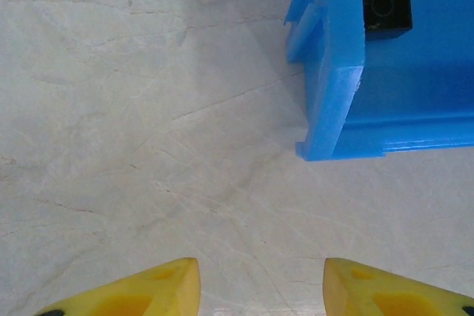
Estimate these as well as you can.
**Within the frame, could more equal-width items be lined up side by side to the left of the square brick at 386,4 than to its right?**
yes

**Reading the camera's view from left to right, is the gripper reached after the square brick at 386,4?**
no

